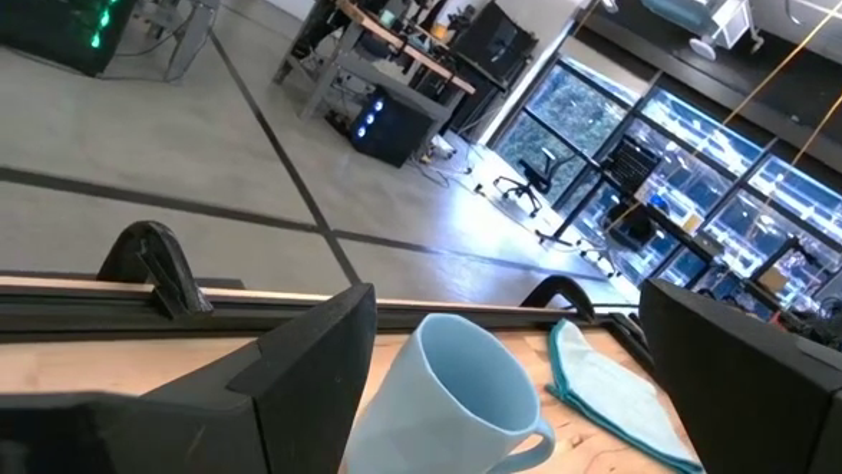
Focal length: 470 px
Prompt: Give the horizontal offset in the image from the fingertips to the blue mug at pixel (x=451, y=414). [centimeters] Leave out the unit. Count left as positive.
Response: +1.7

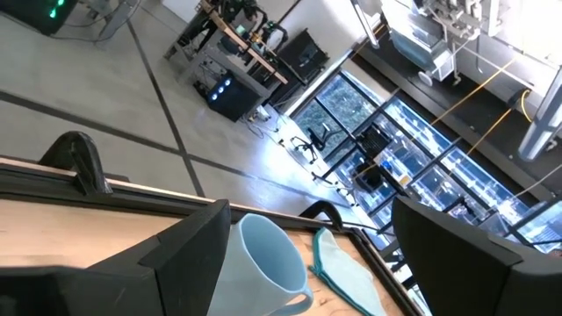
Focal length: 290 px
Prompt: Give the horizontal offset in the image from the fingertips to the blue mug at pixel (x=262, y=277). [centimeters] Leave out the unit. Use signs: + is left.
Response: +2.8

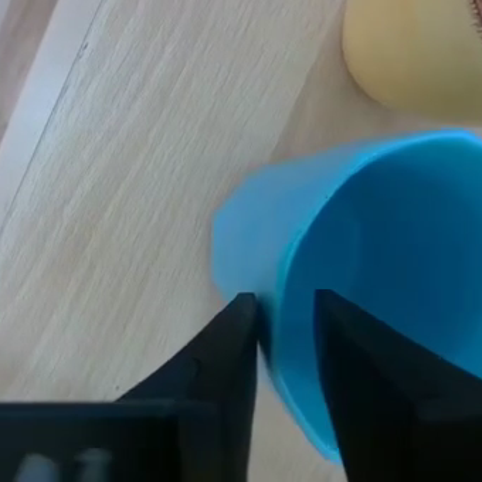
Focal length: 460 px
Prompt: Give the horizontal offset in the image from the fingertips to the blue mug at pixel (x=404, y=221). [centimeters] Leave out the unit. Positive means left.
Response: -5.1

